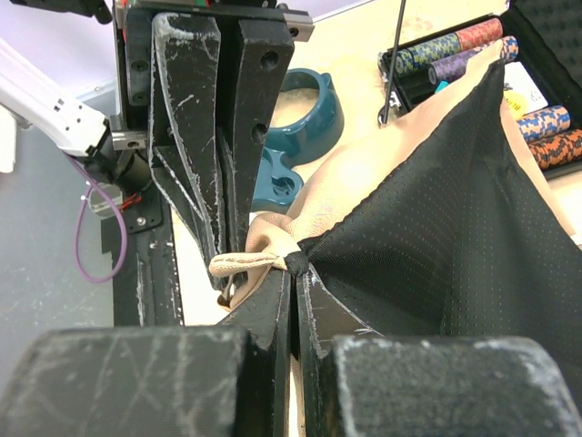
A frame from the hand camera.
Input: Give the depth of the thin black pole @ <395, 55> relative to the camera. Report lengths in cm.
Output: Depth: 57.4 centimetres.
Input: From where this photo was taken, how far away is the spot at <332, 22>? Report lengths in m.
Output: The camera is 0.695 metres from the spot at <332, 22>.
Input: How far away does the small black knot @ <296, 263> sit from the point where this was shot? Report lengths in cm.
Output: Roughly 12.0 centimetres from the viewpoint.
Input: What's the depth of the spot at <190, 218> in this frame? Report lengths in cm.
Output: 19.2 centimetres from the camera.
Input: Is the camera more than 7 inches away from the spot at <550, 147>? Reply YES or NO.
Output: YES
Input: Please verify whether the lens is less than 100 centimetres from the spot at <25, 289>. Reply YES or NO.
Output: YES
